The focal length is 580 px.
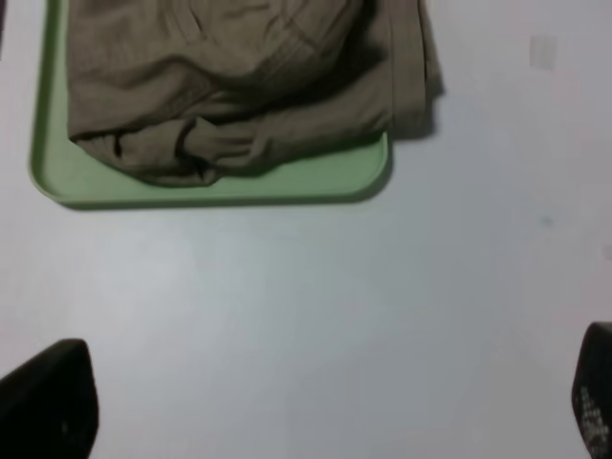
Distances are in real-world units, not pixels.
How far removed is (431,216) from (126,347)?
22.5cm

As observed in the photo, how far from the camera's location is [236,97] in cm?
39.8

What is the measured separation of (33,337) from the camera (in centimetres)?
39.2

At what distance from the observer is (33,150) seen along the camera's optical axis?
0.427 m

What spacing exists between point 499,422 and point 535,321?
2.67 inches

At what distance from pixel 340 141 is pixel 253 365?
16.7cm

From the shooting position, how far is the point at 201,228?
0.412 meters

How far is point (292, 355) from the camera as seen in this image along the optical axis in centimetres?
38.7

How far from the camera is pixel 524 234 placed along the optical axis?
398mm

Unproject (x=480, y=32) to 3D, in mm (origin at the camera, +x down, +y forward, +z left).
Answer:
(-146, 442, -132)

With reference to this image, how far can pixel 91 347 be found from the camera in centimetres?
38.8

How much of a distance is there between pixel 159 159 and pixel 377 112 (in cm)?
15.4

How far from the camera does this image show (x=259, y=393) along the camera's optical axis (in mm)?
379

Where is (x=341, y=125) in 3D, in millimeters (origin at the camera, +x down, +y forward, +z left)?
(-71, 407, -26)

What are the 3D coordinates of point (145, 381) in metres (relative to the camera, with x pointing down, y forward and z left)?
(0.100, 0.382, 0.104)

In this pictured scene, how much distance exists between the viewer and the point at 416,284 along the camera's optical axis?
0.397 metres

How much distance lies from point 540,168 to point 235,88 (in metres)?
0.219

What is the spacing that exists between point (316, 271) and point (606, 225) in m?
0.199
